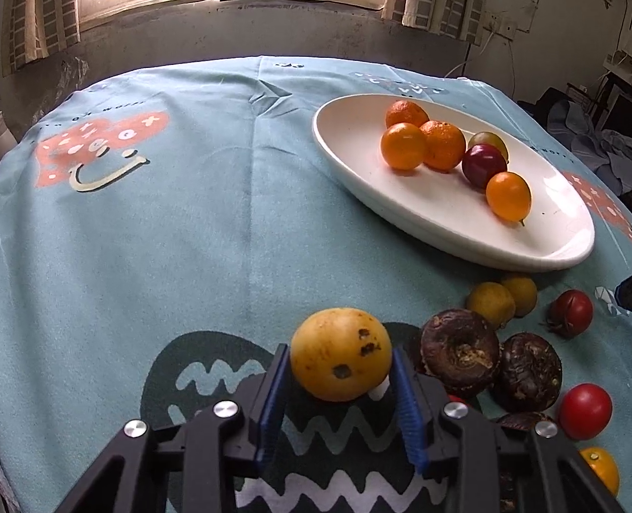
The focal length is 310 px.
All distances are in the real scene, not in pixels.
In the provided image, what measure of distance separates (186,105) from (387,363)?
310mm

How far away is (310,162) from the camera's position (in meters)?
0.23

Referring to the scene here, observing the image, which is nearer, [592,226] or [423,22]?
[592,226]

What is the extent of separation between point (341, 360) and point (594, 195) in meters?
0.40

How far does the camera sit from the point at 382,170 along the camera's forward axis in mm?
233

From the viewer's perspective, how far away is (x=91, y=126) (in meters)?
0.25

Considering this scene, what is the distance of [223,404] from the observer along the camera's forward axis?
0.258ft

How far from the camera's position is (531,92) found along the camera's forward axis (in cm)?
98.3

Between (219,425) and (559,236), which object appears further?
(559,236)

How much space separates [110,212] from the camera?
17.0 centimetres

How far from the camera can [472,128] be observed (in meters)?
0.30

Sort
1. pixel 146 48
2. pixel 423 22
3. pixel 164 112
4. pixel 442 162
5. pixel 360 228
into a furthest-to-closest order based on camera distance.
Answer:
pixel 146 48
pixel 423 22
pixel 164 112
pixel 442 162
pixel 360 228

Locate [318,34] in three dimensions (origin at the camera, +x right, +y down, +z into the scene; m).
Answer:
(-0.007, -0.733, 0.833)

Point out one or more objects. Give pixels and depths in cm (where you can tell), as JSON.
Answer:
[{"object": "tablecloth", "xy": [138, 255], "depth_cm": 15.3}, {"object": "spotted yellow fruit", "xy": [340, 353], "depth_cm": 10.1}, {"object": "white plate", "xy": [440, 224]}]

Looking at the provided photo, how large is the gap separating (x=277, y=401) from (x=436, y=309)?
0.10 meters

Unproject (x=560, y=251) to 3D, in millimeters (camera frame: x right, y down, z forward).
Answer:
(181, -6, 178)

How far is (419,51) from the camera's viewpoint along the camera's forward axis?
88.6 centimetres

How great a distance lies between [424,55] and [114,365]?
1.21 metres
